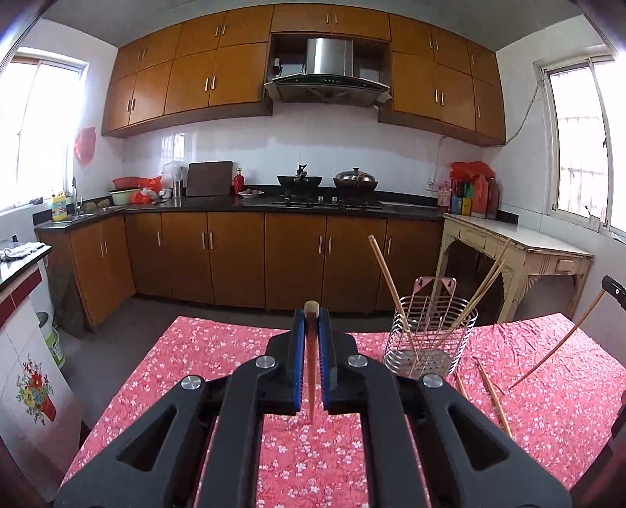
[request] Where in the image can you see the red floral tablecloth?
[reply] <219, 352>
